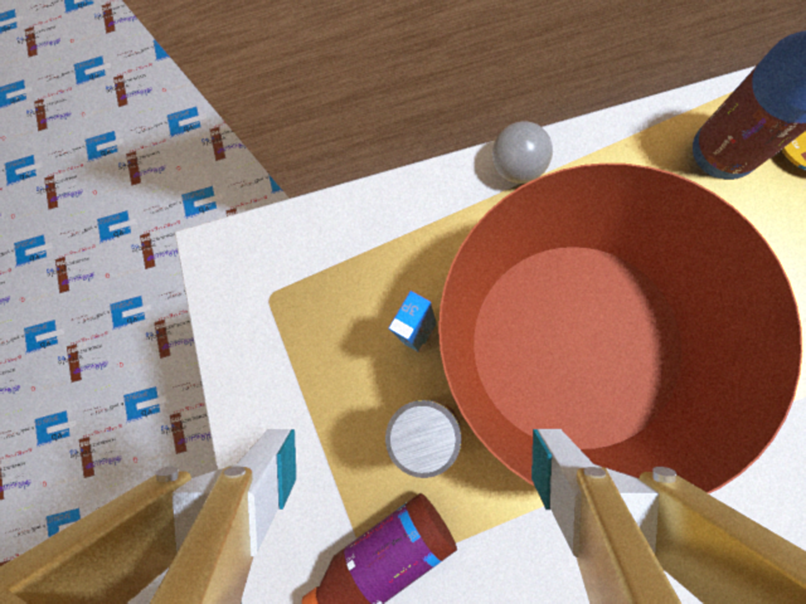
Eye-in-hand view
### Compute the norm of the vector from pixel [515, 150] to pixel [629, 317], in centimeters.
18.5 centimetres

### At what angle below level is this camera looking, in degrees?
78 degrees

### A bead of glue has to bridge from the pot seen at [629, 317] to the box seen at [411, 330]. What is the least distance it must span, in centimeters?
1.0 centimetres

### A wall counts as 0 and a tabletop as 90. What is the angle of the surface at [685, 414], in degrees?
16 degrees

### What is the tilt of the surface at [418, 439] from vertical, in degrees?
90 degrees

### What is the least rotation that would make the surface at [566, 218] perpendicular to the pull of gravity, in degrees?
76 degrees

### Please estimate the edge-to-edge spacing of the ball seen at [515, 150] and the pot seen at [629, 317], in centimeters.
5.5 centimetres

